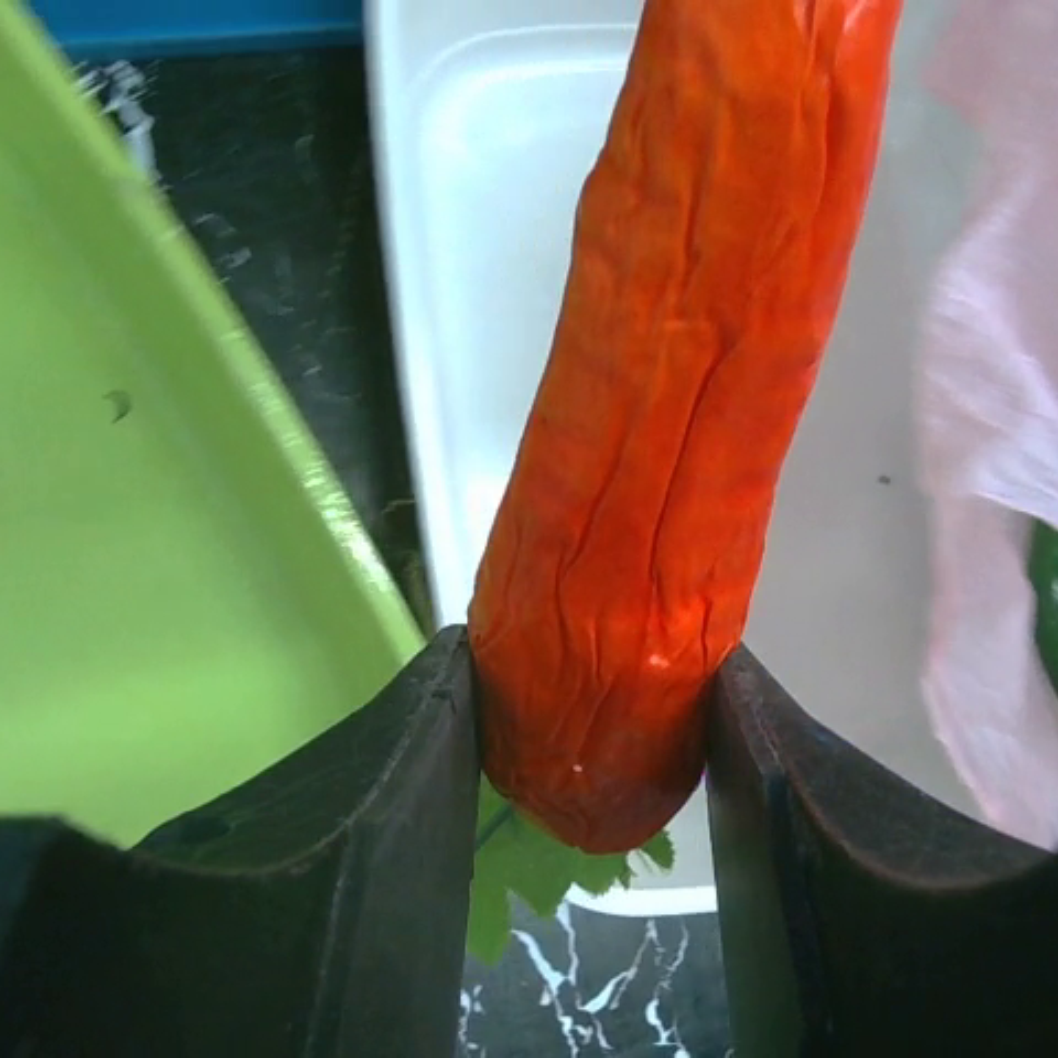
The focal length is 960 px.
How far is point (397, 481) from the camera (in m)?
0.364
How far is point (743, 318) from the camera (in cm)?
9.7
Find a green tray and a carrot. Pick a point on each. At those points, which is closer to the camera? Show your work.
Green tray: pixel (45, 600), depth ≈ 32.1 cm
Carrot: pixel (726, 188), depth ≈ 9.0 cm
Compare the depths: 9.0 < 32.1
Closer to the camera: carrot
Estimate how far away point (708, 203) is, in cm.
9.0
